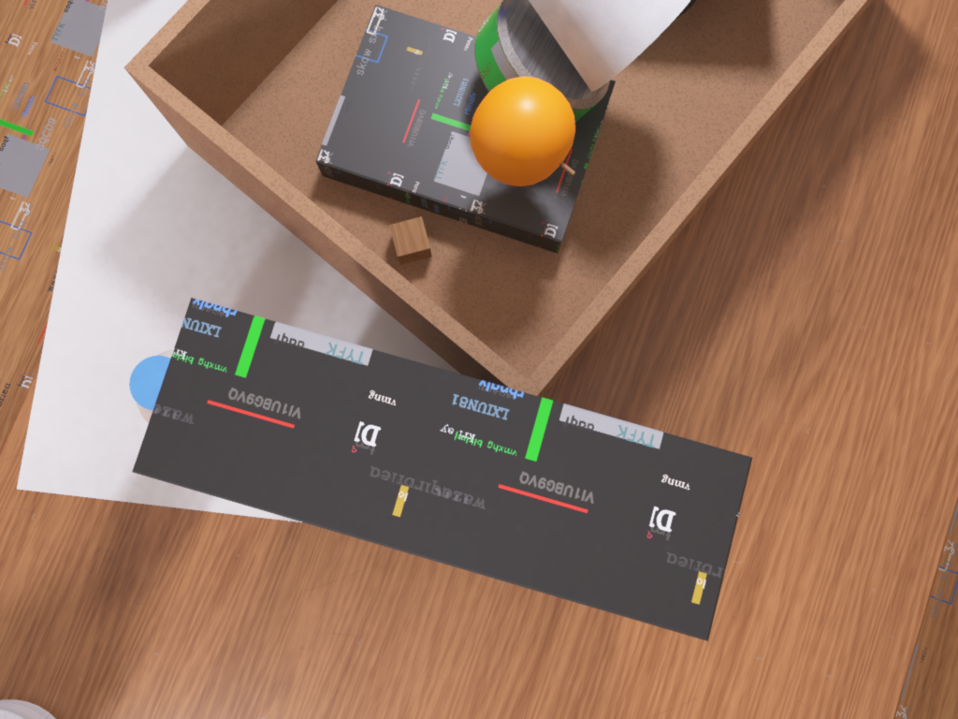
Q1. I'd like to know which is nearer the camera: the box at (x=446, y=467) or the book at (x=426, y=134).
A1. the box

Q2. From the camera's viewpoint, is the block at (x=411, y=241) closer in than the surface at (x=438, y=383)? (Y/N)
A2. N

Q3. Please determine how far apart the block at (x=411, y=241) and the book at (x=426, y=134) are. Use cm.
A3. about 7.2 centimetres

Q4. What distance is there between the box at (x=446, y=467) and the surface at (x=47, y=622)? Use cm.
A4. about 41.7 centimetres

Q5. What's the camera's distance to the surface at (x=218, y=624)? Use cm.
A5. about 61.3 centimetres

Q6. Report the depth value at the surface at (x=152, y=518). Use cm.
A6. about 62.4 centimetres

